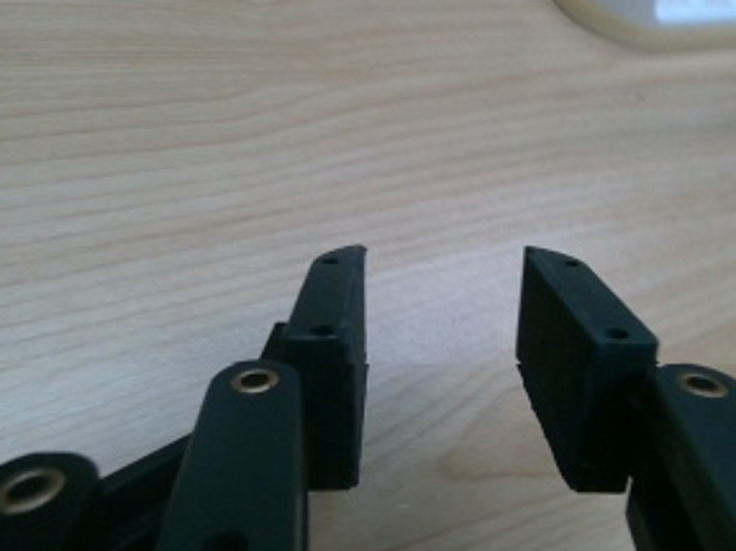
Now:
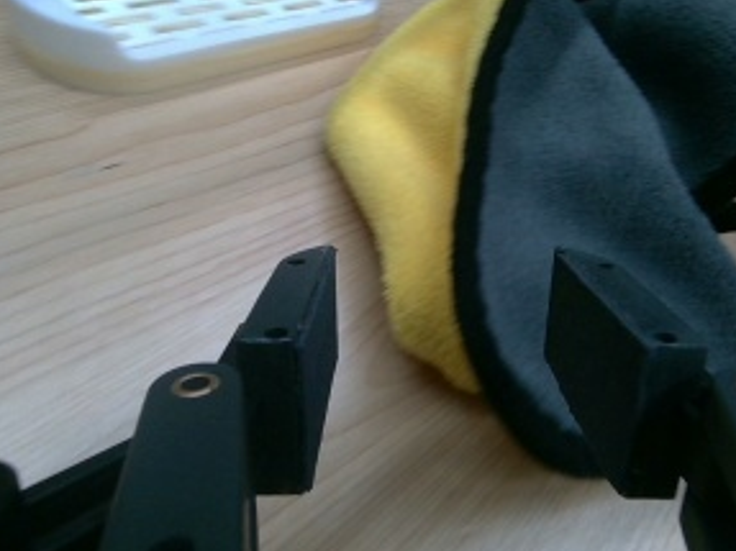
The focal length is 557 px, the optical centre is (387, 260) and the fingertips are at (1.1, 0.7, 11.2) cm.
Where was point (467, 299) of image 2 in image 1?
out of view
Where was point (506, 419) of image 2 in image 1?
out of view
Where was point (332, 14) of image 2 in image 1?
out of view
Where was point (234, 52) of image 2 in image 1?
[715, 29]
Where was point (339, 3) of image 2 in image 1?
out of view
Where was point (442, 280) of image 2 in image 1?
out of view
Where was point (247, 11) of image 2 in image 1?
out of view
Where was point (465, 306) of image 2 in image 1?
out of view
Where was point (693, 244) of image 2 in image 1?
out of view
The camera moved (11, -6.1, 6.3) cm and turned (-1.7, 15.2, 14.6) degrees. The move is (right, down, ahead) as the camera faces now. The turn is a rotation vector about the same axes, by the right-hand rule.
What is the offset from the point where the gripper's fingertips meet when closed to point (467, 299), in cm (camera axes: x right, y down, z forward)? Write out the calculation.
In image 1: out of view, so can't triangulate
Depth: about 14.6 cm
Right of the camera = (x - centre x) * depth / focal length = (467 - 387) * 14.6 / 557 = 2.1 cm
Down from the camera = (y - centre y) * depth / focal length = (299 - 260) * 14.6 / 557 = 1.0 cm
Offset = (right, down, depth) - fingertips = (2.1, 1.0, 14.6) - (1.1, 0.7, 11.2) = (1.0, 0.3, 3.4) cm
Between the fingers? no
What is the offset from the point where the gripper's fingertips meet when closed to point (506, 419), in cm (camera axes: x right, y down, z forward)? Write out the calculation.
In image 1: out of view, so can't triangulate
Depth: about 14.8 cm
Right of the camera = (x - centre x) * depth / focal length = (506 - 387) * 14.8 / 557 = 3.2 cm
Down from the camera = (y - centre y) * depth / focal length = (419 - 260) * 14.8 / 557 = 4.2 cm
Offset = (right, down, depth) - fingertips = (3.2, 4.2, 14.8) - (1.1, 0.7, 11.2) = (2.1, 3.5, 3.6) cm
Between the fingers? no
